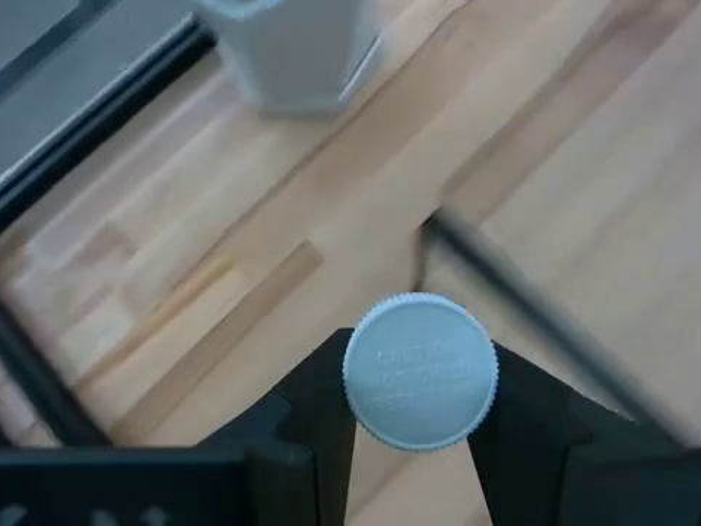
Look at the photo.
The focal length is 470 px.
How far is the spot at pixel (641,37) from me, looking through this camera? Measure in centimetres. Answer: Approx. 37.2 centimetres.
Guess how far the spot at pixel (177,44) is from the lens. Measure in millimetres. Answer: Approx. 402 millimetres.
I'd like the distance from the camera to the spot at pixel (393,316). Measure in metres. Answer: Approx. 0.080 metres.
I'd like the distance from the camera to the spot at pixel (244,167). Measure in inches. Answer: Approx. 15.1 inches.
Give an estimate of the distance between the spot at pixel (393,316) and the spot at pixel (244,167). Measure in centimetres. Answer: Approx. 32.8 centimetres.
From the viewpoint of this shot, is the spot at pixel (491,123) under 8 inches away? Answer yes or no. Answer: No.
